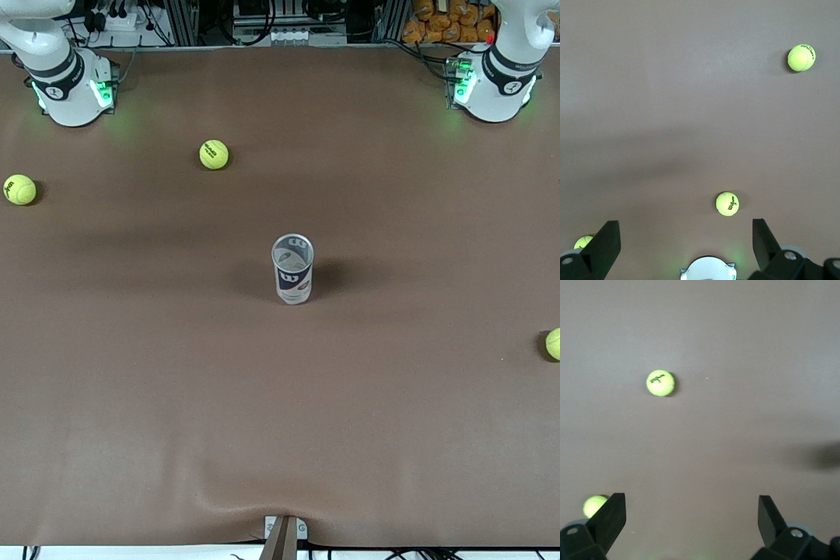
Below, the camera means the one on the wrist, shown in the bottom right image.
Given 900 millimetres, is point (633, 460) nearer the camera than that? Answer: yes
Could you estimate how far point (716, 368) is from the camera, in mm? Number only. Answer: 613
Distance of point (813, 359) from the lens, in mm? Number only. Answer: 581
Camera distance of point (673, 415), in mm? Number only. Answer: 645
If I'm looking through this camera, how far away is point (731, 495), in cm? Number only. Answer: 65.9
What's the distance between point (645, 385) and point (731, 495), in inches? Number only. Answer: 15.9
